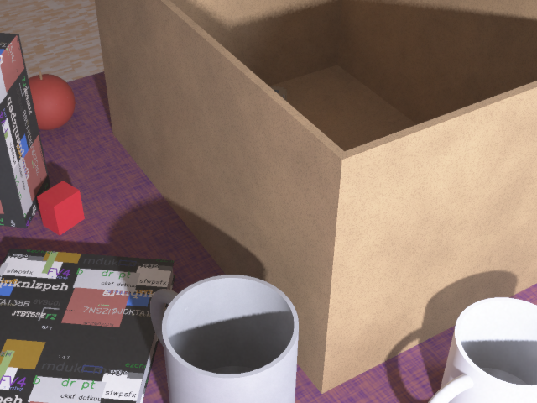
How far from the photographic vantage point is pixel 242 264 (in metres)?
0.656

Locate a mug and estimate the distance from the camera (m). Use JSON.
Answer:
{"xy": [227, 341], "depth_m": 0.596}

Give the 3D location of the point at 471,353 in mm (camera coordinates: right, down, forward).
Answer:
(154, 116, 603)

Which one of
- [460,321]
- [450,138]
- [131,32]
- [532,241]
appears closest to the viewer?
[450,138]

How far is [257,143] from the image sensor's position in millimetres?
553

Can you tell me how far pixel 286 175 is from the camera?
0.530 m

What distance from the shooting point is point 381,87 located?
913 millimetres

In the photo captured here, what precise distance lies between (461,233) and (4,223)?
41.9 cm

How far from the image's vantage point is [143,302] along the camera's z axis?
2.117 feet

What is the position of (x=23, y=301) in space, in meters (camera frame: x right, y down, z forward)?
(-0.199, 0.081, 0.644)

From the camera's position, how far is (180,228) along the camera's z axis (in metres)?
0.744

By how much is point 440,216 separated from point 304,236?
0.097m

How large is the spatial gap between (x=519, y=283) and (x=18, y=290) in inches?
16.54

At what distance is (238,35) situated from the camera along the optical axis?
87.1cm

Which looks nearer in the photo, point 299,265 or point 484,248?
point 299,265

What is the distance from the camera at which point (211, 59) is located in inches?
22.53

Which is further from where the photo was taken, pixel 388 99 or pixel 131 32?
pixel 388 99

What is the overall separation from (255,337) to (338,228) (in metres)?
0.136
